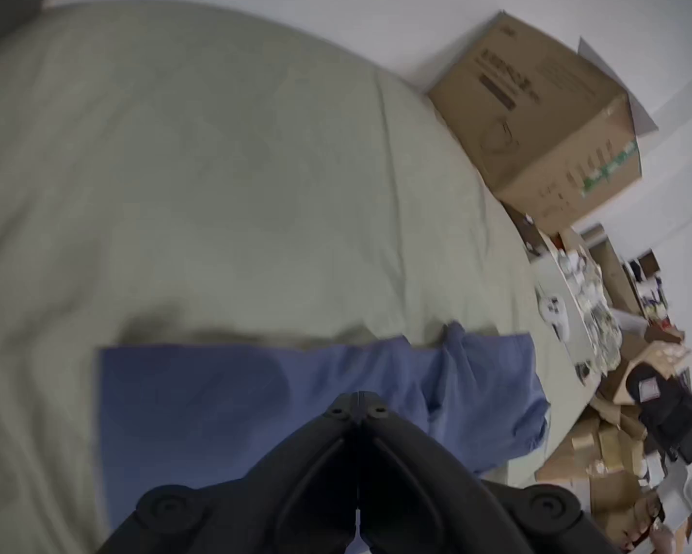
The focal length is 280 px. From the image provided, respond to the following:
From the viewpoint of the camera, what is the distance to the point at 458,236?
0.40 metres

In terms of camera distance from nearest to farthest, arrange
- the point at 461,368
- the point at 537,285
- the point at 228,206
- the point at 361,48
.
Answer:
the point at 228,206
the point at 461,368
the point at 537,285
the point at 361,48

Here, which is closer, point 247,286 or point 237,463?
point 237,463

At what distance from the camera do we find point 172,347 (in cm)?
14.0

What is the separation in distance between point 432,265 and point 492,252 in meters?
0.21

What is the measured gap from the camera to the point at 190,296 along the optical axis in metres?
0.17

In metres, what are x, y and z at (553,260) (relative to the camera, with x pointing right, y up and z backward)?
(0.485, 0.042, -0.526)

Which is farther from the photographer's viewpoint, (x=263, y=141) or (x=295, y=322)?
(x=263, y=141)

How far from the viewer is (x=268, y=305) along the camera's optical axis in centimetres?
19.3

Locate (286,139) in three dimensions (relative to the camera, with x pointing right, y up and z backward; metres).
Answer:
(-0.071, 0.161, -0.296)

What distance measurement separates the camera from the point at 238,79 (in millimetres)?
317

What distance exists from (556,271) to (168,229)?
2.326 ft

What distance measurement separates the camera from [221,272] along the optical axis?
18.6 centimetres

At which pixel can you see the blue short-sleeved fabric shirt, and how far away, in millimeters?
(243,390), 148 millimeters

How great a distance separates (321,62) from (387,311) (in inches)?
23.39

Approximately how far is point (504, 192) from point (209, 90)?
0.71 metres

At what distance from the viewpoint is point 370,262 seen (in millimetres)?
268

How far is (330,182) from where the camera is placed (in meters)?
0.30
